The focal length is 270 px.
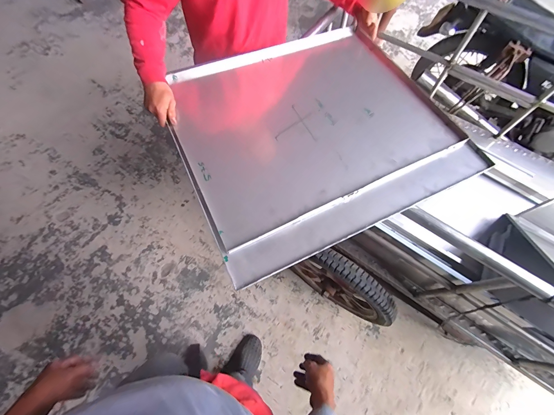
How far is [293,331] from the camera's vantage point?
1.291 meters

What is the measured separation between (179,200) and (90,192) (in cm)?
50.0

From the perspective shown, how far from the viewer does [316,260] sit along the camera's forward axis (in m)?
0.967

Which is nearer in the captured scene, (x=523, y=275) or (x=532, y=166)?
(x=523, y=275)

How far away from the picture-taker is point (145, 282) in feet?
4.469

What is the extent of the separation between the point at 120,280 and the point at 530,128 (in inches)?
86.13

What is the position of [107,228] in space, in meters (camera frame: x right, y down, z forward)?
(-0.924, 0.113, 1.457)

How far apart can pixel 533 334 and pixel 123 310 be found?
1.622 meters

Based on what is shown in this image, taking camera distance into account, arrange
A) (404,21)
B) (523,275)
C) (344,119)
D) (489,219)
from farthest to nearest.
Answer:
(404,21)
(489,219)
(344,119)
(523,275)

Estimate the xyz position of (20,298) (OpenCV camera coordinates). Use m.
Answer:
(-1.225, 0.435, 1.274)

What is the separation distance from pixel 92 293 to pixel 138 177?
67.2 cm

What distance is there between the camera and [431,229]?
0.659 metres

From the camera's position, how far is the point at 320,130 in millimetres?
750

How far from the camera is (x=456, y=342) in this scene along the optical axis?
1.211 metres

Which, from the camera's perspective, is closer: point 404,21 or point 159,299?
point 159,299

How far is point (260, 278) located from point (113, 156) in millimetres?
1483

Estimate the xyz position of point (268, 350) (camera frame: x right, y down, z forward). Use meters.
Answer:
(-0.040, 0.677, 1.258)

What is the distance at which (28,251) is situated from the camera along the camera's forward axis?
4.459 feet

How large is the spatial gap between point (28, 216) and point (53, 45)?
1226 millimetres

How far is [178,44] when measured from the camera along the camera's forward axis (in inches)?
75.15

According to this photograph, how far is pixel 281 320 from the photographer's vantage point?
4.312 feet

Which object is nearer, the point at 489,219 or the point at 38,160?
the point at 489,219

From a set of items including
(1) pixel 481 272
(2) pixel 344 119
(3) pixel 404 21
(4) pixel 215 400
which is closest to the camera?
(4) pixel 215 400
